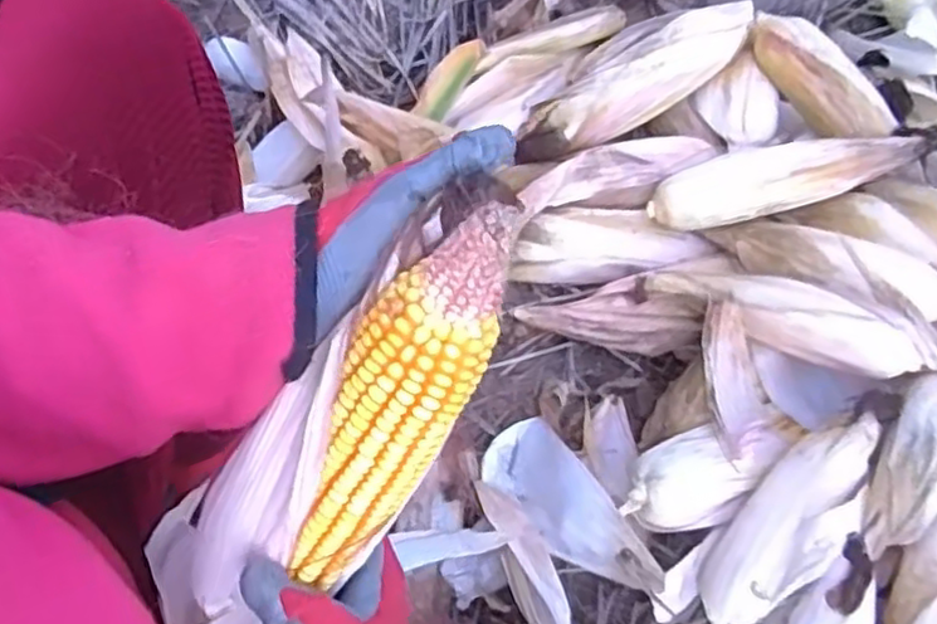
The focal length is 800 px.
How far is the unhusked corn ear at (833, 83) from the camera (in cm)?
78.1
